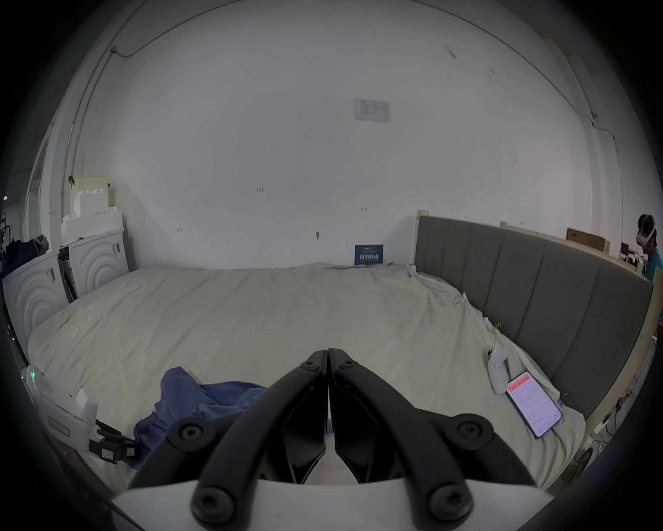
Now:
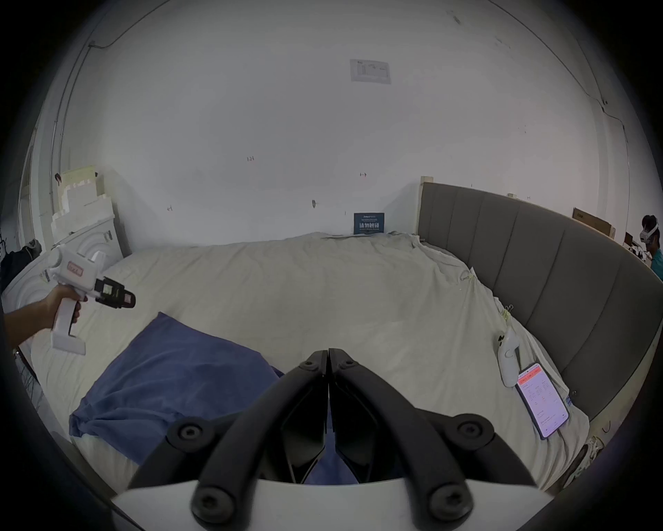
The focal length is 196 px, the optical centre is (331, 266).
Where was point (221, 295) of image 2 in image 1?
[231, 315]
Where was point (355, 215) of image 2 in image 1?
[356, 246]
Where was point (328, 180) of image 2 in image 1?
[331, 214]
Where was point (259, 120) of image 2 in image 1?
[270, 154]
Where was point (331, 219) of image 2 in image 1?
[333, 250]
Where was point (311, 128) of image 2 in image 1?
[317, 164]
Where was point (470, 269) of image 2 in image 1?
[462, 294]
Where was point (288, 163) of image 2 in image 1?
[295, 196]
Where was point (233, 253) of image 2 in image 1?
[240, 278]
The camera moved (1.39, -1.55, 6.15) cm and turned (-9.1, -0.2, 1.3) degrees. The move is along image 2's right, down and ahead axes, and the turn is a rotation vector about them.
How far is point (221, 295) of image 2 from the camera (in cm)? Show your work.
Match in image 1: (231, 315)
Lens distortion: too large to triangulate
Depth ≈ 54.2 cm
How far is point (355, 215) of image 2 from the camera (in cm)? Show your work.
Match in image 1: (356, 246)
Lens distortion: small
With the camera's turn undone = (356, 246) rotated by (9.1, 0.2, -1.3) degrees = (357, 213)
Parallax in x = 357 - 355 = 2 px, too small to triangulate
Depth ≈ 108.5 cm
